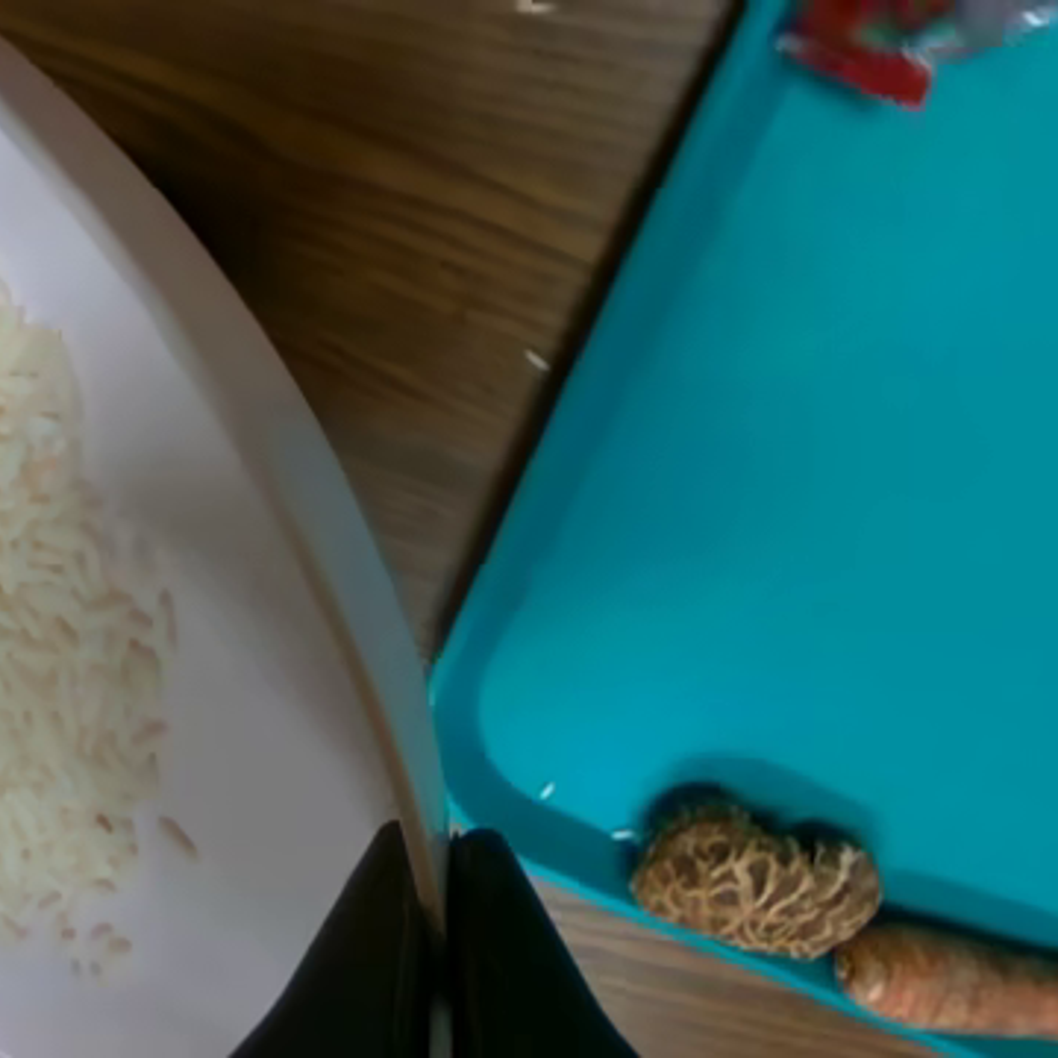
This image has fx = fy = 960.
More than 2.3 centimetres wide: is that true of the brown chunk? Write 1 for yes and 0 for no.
1
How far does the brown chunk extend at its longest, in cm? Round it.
6 centimetres
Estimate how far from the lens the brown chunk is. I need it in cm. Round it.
26 centimetres
